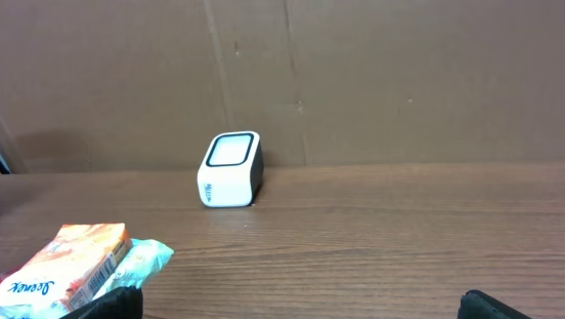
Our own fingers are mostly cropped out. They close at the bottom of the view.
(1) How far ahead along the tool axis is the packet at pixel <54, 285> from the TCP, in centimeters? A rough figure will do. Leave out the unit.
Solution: 9
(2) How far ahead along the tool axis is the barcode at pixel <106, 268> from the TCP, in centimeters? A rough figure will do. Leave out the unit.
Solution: 12
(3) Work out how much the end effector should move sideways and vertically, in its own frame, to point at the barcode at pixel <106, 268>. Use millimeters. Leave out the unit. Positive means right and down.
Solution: -139, 81
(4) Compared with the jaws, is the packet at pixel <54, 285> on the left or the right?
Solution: left
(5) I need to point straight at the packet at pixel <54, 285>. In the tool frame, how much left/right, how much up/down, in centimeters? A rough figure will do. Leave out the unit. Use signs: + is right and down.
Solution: -16, 7
